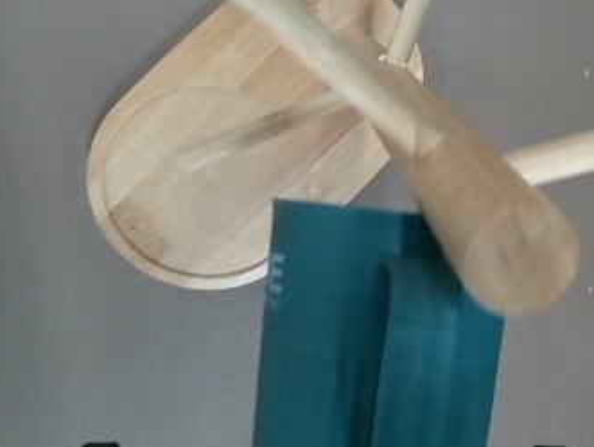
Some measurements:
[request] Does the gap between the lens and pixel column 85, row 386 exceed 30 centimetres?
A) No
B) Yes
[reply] B
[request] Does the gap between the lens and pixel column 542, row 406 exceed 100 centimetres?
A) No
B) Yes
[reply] A
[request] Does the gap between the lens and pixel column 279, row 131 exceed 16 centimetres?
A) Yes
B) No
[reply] A
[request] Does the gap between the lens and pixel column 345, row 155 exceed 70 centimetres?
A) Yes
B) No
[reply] B
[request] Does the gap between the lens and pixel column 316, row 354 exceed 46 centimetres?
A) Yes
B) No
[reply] B
